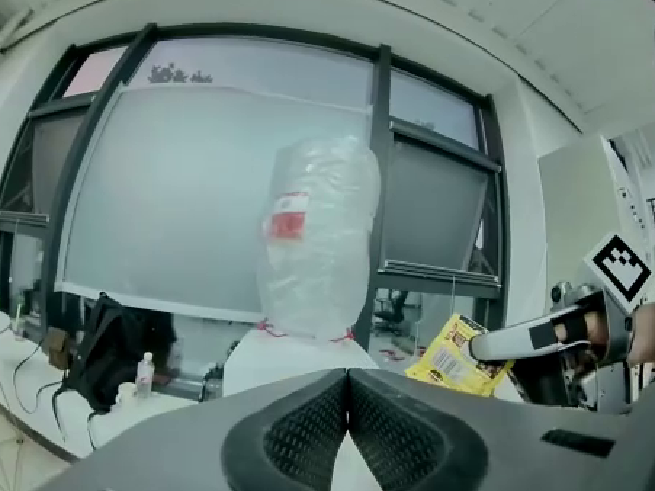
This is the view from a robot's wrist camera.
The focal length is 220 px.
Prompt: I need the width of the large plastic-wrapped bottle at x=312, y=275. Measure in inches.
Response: roughly 9 in

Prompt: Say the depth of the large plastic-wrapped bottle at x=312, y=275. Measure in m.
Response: 0.42 m from the camera.

